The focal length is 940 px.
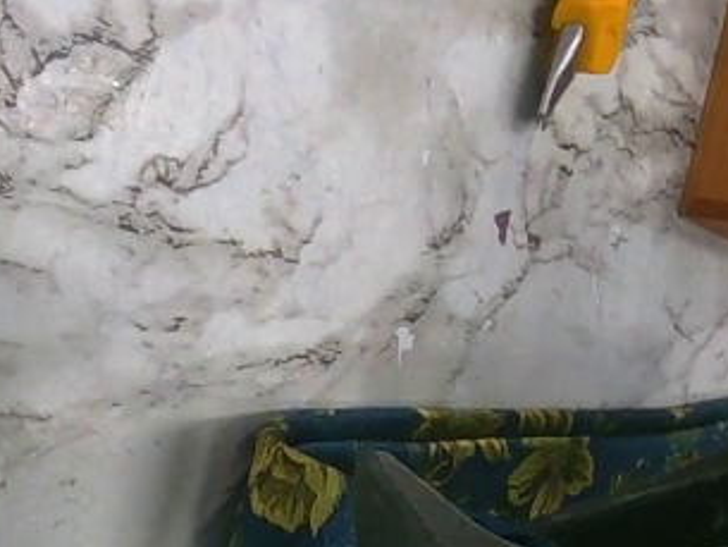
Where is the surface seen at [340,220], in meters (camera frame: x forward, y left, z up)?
(0.208, 0.006, 0.011)

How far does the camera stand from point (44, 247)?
153mm

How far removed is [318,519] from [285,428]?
25 millimetres

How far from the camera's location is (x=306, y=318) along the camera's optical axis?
0.672 ft

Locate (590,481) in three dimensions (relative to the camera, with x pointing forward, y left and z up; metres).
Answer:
(0.287, -0.066, -0.062)

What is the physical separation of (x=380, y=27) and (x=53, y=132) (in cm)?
8.4

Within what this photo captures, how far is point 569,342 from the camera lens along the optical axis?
0.294 metres

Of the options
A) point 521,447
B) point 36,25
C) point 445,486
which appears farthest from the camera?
point 521,447

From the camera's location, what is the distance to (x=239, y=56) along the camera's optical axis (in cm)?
18.0

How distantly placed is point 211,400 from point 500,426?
0.098 meters

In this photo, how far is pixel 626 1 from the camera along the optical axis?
243mm

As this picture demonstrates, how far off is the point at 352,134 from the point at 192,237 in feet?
0.157

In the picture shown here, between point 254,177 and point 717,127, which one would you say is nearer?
point 254,177

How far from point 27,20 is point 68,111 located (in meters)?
0.016

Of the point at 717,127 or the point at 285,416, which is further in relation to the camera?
the point at 717,127

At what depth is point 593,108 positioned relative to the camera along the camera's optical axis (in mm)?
282

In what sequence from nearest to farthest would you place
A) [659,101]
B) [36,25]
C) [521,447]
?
[36,25] → [521,447] → [659,101]

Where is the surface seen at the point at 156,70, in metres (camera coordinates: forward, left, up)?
(0.166, 0.037, 0.036)

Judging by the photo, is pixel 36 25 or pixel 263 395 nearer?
pixel 36 25

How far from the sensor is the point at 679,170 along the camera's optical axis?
33.0 cm

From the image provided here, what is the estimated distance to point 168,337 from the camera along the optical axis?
0.579ft

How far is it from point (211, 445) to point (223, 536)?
22mm

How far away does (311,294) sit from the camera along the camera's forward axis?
0.673ft
